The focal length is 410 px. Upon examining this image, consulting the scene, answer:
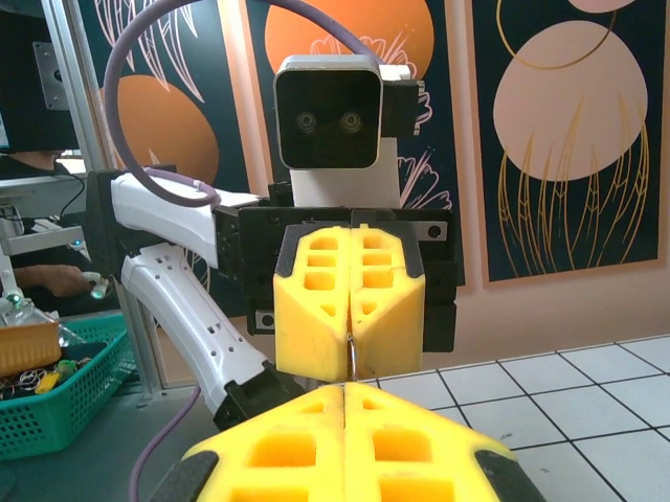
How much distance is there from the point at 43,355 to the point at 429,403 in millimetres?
603

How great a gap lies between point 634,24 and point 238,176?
26.85 inches

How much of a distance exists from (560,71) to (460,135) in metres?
0.19

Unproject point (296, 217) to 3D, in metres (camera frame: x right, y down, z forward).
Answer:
(-0.017, -0.017, 0.187)

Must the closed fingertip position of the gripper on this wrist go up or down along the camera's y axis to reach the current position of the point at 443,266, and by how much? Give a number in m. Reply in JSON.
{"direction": "up", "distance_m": 0.029}

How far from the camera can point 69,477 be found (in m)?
0.54

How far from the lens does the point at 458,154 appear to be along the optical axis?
69.0 cm

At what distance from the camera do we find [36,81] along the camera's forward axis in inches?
28.59

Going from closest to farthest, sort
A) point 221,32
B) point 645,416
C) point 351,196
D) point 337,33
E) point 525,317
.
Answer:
point 351,196 → point 337,33 → point 645,416 → point 221,32 → point 525,317

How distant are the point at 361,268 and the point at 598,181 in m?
0.73

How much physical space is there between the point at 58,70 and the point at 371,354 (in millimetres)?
894

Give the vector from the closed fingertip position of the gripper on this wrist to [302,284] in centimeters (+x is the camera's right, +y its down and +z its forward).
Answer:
(-1.3, -2.5, 4.0)

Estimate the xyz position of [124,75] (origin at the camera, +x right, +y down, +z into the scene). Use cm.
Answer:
(-33.4, -28.5, 65.1)

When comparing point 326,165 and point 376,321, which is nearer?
point 376,321

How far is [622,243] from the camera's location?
73.0 cm

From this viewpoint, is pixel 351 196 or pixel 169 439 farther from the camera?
pixel 169 439

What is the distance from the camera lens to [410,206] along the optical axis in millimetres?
705

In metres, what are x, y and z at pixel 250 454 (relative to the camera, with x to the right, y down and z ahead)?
(-0.014, 0.032, 0.066)

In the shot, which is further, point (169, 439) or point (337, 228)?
point (169, 439)

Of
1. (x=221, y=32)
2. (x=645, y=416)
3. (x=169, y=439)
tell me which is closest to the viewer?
(x=645, y=416)

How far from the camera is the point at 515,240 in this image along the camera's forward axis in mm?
723

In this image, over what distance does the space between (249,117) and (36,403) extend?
1.669 feet

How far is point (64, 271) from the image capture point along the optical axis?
0.96 m

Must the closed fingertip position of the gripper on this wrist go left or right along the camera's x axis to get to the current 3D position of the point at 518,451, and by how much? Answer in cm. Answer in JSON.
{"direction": "right", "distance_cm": 21.2}

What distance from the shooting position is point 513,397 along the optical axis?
57.7 cm

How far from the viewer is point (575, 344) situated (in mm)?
757

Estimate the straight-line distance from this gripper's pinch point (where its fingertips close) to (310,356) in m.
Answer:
0.03
